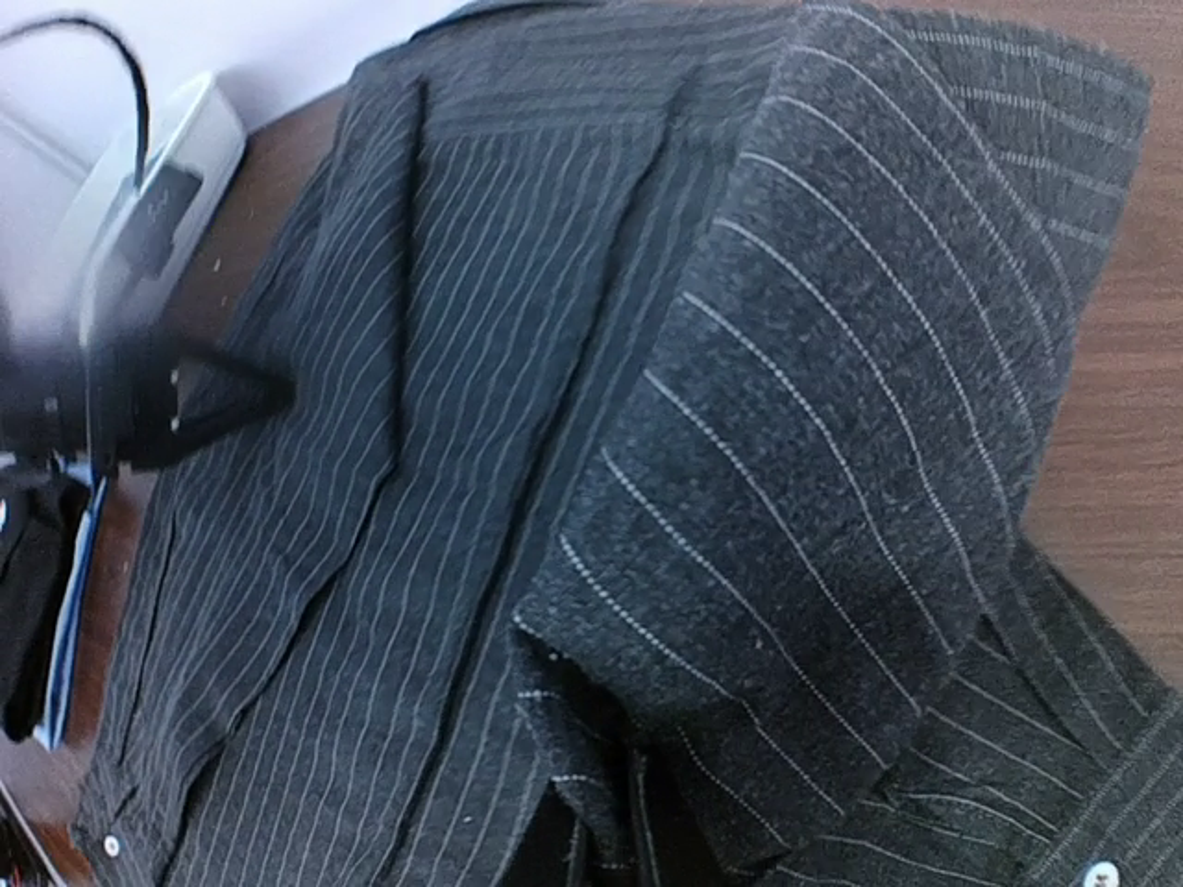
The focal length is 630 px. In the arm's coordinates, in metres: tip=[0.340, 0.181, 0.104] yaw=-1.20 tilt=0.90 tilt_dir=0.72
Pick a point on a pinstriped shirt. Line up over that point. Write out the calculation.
Pinstriped shirt: at (810, 300)
Spot straight below the gripper: (734, 737)
Gap right in the image: about 0.041 m
Gap up in the image: about 0.076 m
Image right, in the arm's axes = (cos(yaw), sin(yaw)) = (cos(-1.20), sin(-1.20)) = (0.362, -0.932)
Image up, in the arm's axes = (-sin(yaw), cos(yaw)) = (0.932, 0.362)
Move = gap right * image right + gap up * image up = 0.041 * (0.362, -0.932) + 0.076 * (0.932, 0.362) = (0.086, -0.011) m
Target = tip + move = (0.340, 0.181) + (0.086, -0.011) = (0.426, 0.170) m
Length of the move = sqrt(0.086^2 + (-0.011)^2) = 0.087 m
Lined up to begin with (within 0.02 m)? 0.087 >= 0.02, so no
